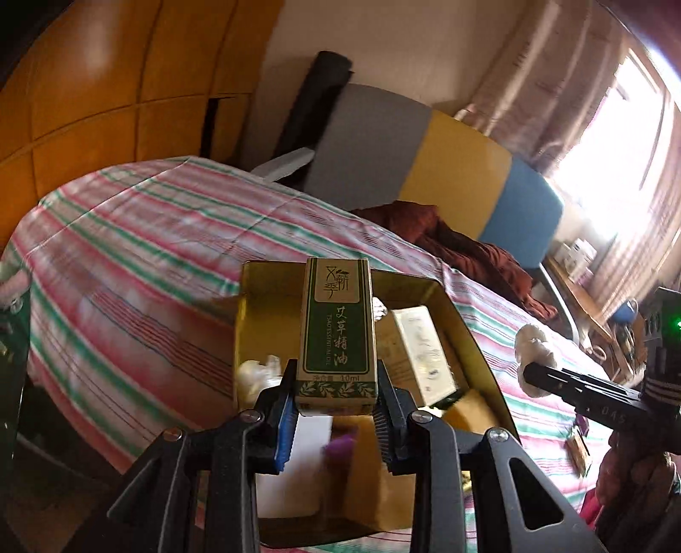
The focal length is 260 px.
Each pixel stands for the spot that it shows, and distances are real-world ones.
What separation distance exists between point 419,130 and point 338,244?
74.5 cm

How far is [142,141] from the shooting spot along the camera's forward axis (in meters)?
0.569

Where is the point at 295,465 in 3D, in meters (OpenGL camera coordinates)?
(-0.027, -0.115, -0.151)

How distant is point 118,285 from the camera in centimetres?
25.2

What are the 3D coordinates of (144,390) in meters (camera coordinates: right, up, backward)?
(-0.178, -0.087, -0.187)

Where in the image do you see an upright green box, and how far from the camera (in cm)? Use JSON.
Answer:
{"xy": [339, 336], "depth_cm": 10.8}

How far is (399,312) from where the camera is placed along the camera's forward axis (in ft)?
0.799

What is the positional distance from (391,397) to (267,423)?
45mm

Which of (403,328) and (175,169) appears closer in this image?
(403,328)

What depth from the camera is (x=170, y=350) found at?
0.226m

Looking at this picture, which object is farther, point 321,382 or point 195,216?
point 195,216

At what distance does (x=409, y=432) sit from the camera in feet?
0.245

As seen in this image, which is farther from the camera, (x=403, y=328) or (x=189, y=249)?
(x=189, y=249)

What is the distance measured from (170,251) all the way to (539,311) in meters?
0.931

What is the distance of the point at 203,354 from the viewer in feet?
0.782

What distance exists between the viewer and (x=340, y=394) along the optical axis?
0.096 m

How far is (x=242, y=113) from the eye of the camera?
1024 millimetres

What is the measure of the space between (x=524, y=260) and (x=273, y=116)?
1.418 meters
